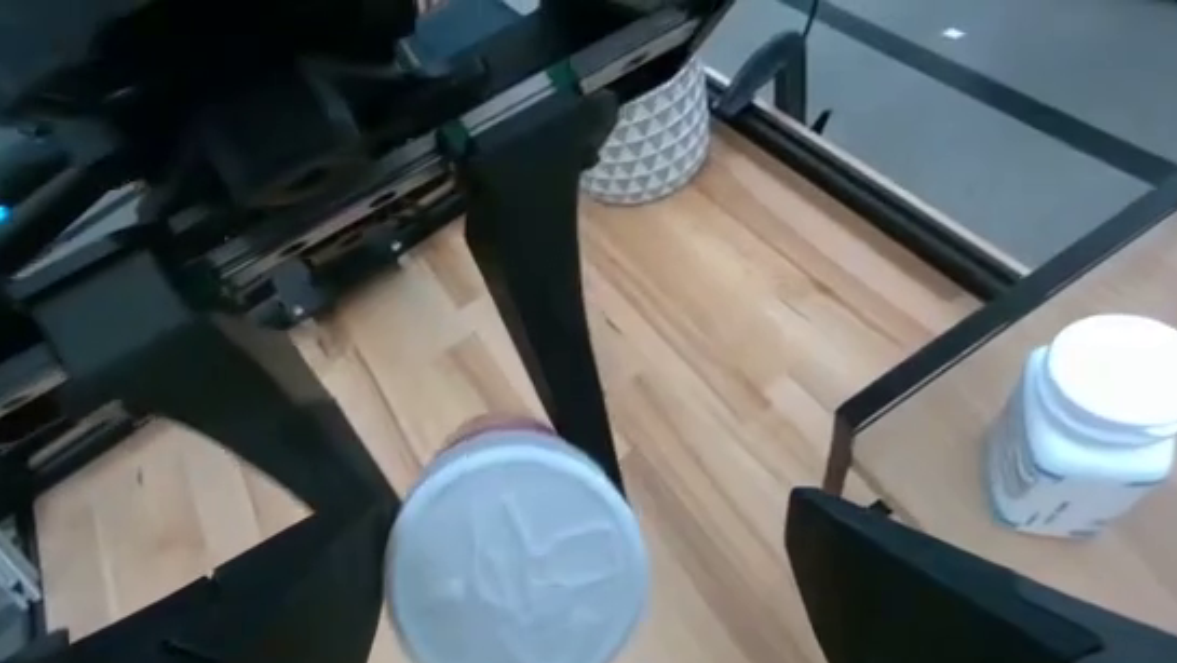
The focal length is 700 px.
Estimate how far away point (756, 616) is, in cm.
42.0
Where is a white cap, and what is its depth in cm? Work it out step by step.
Location: (519, 575)
Edges: (407, 498), (623, 642)
Size in the image = sqrt((623 - 407)**2 + (642 - 498)**2) = 260 px
Actual size ~ 3.7 cm
Distance from the camera = focal length * actual size / size in the image = 700 * 3.7 / 260 = 10.0 cm
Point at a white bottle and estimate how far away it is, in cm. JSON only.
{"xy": [1113, 389], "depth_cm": 20.8}
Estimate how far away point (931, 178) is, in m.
1.58
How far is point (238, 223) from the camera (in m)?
0.12
